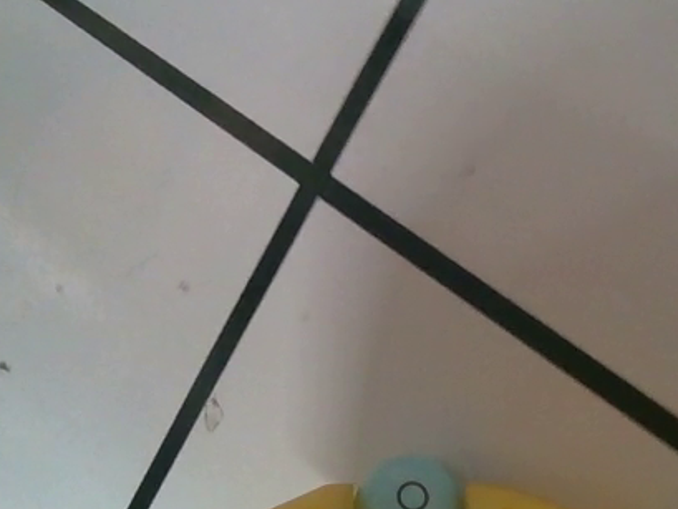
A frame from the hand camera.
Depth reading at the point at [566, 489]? 86mm
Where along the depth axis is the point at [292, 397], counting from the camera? 106mm
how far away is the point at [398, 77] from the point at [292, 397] 52mm
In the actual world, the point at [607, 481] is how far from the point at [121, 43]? 106mm
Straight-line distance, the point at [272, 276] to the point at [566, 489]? 55mm
